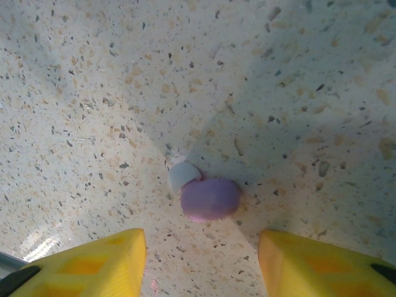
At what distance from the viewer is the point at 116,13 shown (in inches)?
3.28

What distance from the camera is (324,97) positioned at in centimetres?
6.6

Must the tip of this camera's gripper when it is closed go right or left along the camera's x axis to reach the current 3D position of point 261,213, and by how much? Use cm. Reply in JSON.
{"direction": "right", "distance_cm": 2.1}

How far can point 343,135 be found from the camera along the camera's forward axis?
6.7 centimetres

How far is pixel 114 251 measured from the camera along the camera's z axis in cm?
7.2

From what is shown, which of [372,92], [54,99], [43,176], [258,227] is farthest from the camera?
[43,176]

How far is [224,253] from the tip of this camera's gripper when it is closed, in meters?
0.016

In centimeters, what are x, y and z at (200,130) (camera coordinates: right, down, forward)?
(0.0, -0.7, 8.6)

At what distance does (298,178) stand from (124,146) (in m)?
0.070

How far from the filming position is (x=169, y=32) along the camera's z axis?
0.077 metres

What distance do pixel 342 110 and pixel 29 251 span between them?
0.230m

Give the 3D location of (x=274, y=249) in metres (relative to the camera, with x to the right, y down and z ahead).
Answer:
(0.024, 0.032, 0.078)

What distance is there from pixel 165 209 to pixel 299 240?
56 millimetres

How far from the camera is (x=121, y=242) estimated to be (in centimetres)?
7.8

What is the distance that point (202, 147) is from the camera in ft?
0.288

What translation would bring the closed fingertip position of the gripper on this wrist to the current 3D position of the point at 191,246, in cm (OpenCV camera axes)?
(-0.5, 0.9, 1.6)

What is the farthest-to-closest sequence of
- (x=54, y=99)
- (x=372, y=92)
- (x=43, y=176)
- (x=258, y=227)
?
(x=43, y=176), (x=54, y=99), (x=258, y=227), (x=372, y=92)

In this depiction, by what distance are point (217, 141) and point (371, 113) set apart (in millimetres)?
45

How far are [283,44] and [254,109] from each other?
0.020 m

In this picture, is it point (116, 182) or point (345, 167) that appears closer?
point (345, 167)

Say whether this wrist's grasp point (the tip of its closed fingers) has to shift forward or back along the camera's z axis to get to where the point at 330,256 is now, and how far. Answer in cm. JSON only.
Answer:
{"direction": "back", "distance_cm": 2.4}

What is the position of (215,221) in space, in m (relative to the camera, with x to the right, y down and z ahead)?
(0.007, 0.028, 0.097)

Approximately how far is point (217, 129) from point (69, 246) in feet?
0.454

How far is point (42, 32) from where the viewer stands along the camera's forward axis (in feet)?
0.330

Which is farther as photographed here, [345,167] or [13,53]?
[13,53]

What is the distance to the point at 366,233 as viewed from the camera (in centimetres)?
7.4
